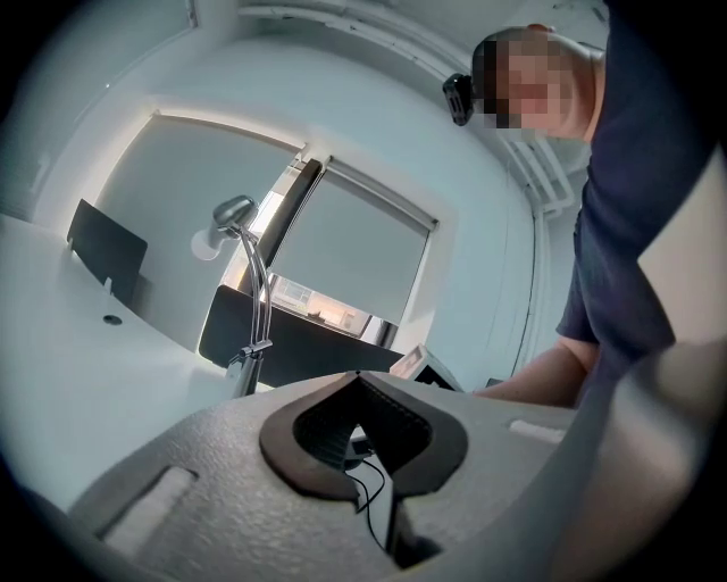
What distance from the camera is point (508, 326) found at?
3.281ft

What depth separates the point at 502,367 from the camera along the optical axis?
977 millimetres

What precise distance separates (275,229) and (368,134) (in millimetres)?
669

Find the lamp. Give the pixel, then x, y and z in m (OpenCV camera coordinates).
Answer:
(235,211), at (-0.174, -0.107, 0.192)

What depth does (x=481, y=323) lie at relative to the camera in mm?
878

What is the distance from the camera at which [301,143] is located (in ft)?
2.293

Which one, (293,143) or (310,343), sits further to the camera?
(293,143)

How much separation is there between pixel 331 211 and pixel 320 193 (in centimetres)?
11.4

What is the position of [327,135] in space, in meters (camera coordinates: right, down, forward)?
(-0.167, -0.745, 0.656)

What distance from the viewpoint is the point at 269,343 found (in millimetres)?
207

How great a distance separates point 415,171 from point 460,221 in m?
0.373

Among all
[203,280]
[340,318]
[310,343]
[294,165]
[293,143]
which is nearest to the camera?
[310,343]

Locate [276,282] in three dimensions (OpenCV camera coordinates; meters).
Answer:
(-0.558, -0.047, 1.048)

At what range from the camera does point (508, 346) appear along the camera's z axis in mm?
1001

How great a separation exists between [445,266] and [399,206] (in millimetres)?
433

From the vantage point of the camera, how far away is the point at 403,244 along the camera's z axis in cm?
94.0

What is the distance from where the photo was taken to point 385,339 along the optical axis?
3.153 feet

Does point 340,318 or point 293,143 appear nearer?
point 293,143
